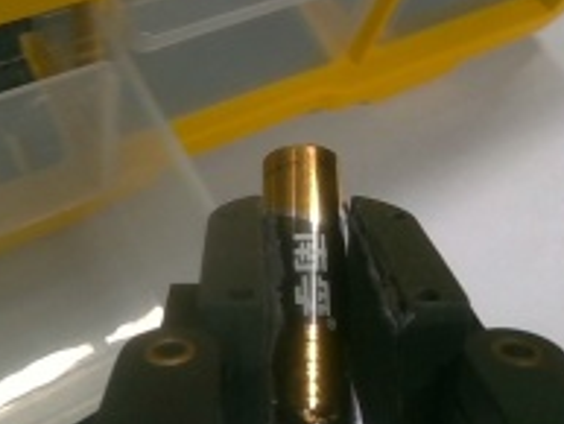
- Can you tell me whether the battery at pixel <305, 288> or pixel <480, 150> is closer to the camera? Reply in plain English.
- That's the battery at pixel <305, 288>.
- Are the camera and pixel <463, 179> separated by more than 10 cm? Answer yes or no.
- Yes
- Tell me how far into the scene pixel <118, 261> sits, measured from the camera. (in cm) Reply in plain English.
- Approximately 23.5 cm.
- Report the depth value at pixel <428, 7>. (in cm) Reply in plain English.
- Looks like 28.0 cm.
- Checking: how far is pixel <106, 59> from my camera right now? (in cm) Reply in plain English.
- Estimated at 16.1 cm.
